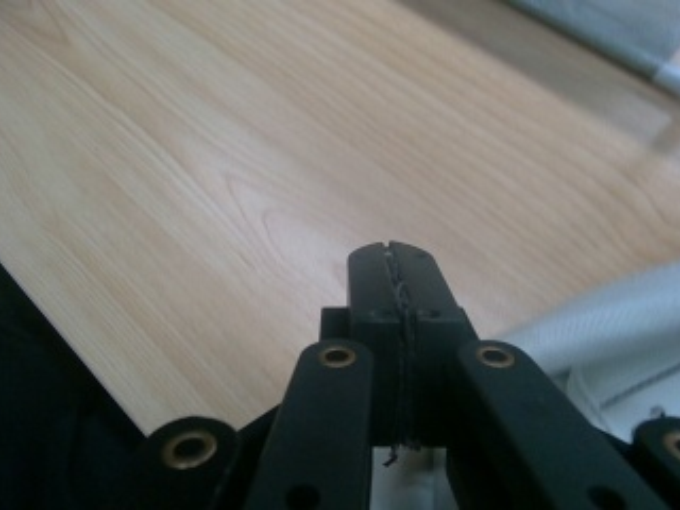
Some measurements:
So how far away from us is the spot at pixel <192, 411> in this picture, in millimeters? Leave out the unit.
183
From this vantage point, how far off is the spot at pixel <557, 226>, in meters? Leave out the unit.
0.216
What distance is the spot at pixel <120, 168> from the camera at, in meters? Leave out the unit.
0.232
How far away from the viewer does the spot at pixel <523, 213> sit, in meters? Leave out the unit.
0.219
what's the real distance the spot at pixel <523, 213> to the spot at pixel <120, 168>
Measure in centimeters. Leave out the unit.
19.9
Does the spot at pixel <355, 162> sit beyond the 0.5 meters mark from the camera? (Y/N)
N
